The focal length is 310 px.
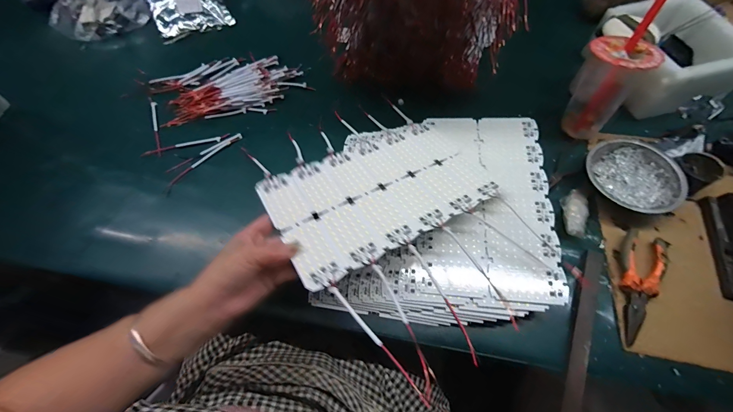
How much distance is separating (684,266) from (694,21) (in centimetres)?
44.8

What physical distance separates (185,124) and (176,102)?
51 millimetres

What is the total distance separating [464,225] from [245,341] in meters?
0.36

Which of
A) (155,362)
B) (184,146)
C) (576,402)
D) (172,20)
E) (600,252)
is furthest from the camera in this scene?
(172,20)

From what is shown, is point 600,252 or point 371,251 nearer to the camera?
point 371,251

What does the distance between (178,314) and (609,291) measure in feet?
1.71

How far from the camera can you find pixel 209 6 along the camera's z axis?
703 millimetres

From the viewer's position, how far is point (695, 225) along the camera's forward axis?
17.41 inches

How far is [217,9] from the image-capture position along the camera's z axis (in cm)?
70.5

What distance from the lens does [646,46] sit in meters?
0.43

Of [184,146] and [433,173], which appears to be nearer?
[433,173]

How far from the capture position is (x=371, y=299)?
401 millimetres

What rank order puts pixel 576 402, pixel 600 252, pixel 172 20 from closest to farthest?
pixel 576 402, pixel 600 252, pixel 172 20

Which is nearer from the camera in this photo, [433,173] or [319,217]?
[319,217]

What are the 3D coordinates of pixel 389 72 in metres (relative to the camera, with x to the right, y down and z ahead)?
(0.042, -0.249, 0.572)

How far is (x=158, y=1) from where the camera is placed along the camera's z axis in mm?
679

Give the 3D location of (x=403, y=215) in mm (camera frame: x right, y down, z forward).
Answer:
(47, 12, 391)

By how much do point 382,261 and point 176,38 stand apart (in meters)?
0.68

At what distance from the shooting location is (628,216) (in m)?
0.45

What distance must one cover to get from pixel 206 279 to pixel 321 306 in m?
0.15

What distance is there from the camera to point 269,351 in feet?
1.46

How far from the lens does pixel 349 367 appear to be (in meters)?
0.46

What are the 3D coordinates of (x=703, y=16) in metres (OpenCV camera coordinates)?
(0.583, -0.329, 0.533)
